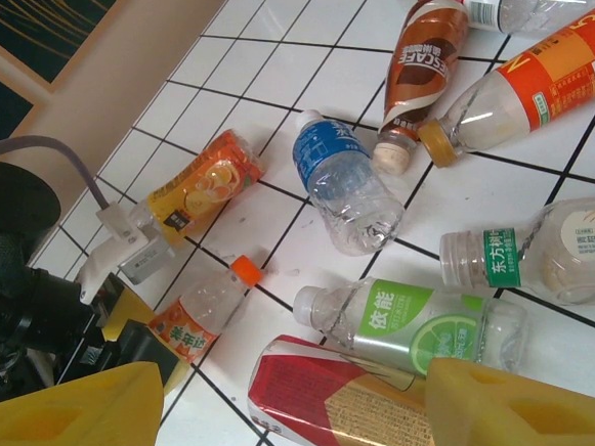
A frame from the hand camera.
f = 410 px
Q: In the displayed image, does the green-label bottle at x=418, y=325 lie down or up relative to the red-and-gold bottle at x=356, y=402?
A: up
Q: Can you tell me if the green-label bottle at x=418, y=325 is too wide for a gripper that opens to 1in?
A: Yes.
Q: In which horizontal direction must the green-label bottle at x=418, y=325 be translated to be centred in the frame?
A: left
